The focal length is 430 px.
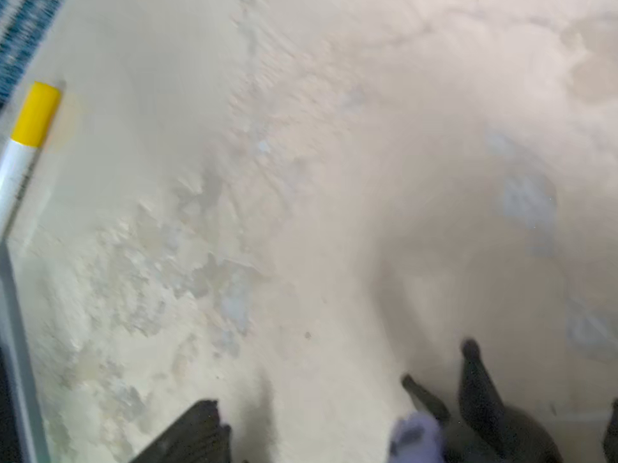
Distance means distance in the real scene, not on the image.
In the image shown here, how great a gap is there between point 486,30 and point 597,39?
3.4 centimetres

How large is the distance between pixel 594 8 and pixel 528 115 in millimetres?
33

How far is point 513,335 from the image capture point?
0.111m

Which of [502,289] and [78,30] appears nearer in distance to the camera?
[502,289]

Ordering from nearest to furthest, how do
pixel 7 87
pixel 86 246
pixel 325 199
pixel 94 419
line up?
pixel 325 199 → pixel 94 419 → pixel 86 246 → pixel 7 87

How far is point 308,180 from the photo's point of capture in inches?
6.60

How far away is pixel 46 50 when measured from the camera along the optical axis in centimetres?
34.5

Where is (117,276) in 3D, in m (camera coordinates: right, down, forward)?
(-0.090, 0.019, 0.248)

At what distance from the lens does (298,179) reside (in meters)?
0.171

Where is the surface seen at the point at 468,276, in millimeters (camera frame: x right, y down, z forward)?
(47, 13, 121)

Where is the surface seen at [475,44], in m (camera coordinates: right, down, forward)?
(0.053, -0.056, 0.125)

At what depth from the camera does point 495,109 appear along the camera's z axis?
0.119m

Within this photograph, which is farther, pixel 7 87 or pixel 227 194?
pixel 7 87

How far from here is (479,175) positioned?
0.397 feet

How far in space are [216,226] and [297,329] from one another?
61 millimetres

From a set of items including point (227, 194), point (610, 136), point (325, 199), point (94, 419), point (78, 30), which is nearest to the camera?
point (610, 136)

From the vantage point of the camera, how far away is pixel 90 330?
0.844 feet

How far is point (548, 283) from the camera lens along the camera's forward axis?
0.106 m

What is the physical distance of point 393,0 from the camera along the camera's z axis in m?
0.148

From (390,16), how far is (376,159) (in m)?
0.050

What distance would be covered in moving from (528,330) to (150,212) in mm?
186

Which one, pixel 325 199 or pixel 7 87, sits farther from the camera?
pixel 7 87

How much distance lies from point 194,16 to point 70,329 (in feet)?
0.546
